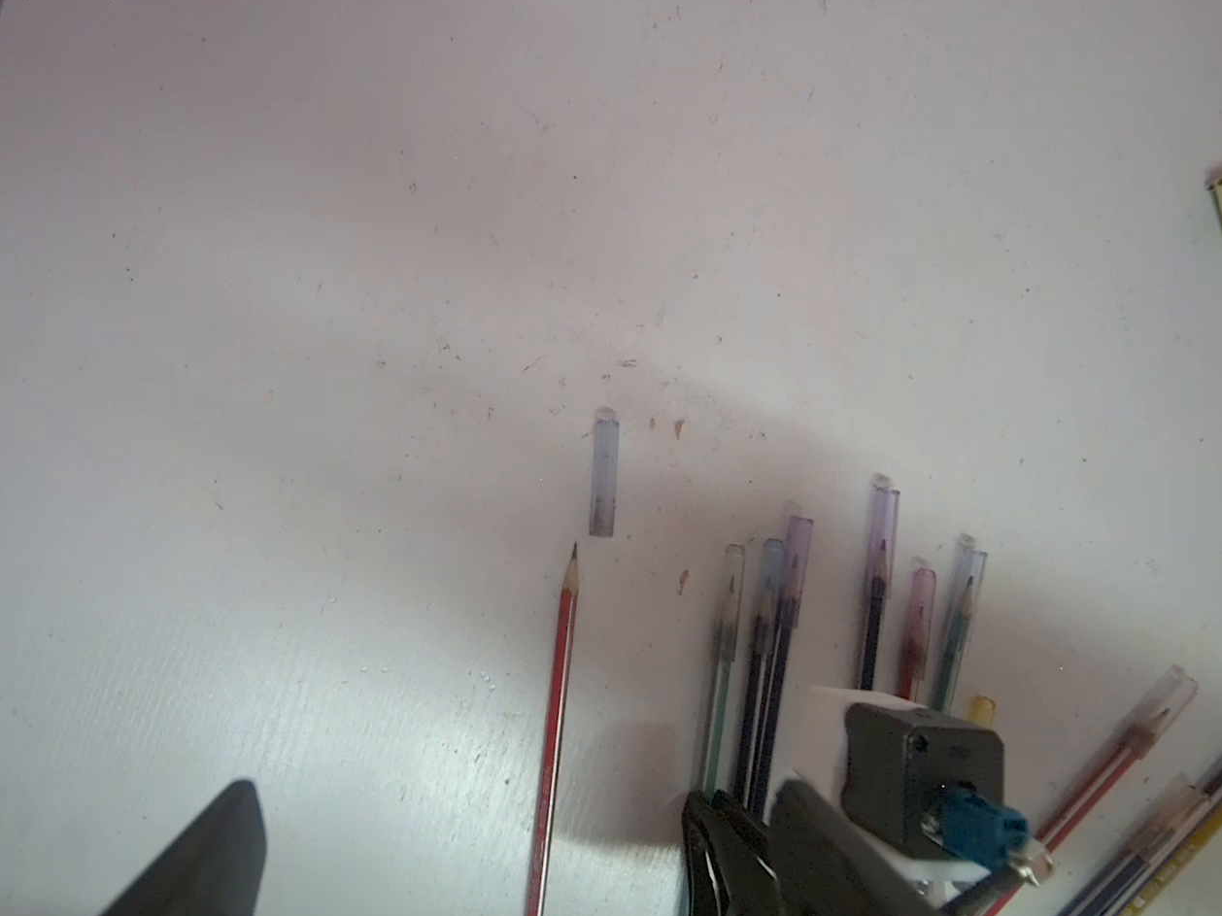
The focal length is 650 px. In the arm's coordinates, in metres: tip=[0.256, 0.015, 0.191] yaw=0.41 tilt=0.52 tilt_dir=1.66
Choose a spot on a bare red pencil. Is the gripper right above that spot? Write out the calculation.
Bare red pencil: pixel (566, 598)
Where the gripper would land: (440, 591)
Gap right in the picture: about 0.054 m
Gap up in the picture: about -0.005 m
Picture right, in the arm's axes = (cos(yaw), sin(yaw)) = (cos(0.41), sin(0.41)) = (0.917, 0.399)
Picture up, in the arm's axes = (-sin(yaw), cos(yaw)) = (-0.399, 0.917)
Move = gap right * picture right + gap up * picture up = 0.054 * (0.917, 0.399) + (-0.005) * (-0.399, 0.917) = (0.052, 0.017) m
Goal = tip + move = (0.256, 0.015) + (0.052, 0.017) = (0.308, 0.032) m
Distance to move = sqrt(0.052^2 + 0.017^2) = 0.055 m
Lined up (within 0.02 m)? 0.055 >= 0.02, so no
